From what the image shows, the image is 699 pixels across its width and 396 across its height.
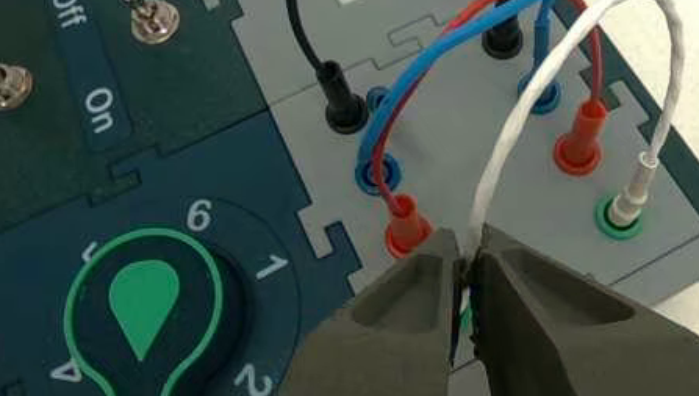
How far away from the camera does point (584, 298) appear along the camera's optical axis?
9.7cm

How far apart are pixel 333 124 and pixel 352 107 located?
1.1 centimetres

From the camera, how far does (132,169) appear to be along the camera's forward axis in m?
0.218

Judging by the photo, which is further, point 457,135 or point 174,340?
point 457,135

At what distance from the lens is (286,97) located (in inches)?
8.57

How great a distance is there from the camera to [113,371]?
0.178 metres

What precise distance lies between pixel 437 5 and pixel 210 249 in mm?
108

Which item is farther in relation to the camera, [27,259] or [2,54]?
[2,54]

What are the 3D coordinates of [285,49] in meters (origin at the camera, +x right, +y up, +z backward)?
(-0.021, 0.050, -0.223)

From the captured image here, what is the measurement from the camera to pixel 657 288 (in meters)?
0.180

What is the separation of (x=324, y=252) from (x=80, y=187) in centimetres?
8.1

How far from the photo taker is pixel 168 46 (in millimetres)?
231

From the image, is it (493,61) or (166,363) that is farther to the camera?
(493,61)

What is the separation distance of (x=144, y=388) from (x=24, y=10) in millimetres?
150

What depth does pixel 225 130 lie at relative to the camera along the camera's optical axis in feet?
0.711

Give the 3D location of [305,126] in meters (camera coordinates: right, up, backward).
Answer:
(-0.013, 0.023, -0.213)

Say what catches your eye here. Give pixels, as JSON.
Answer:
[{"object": "white wire", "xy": [521, 107]}]

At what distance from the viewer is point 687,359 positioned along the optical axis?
77 mm
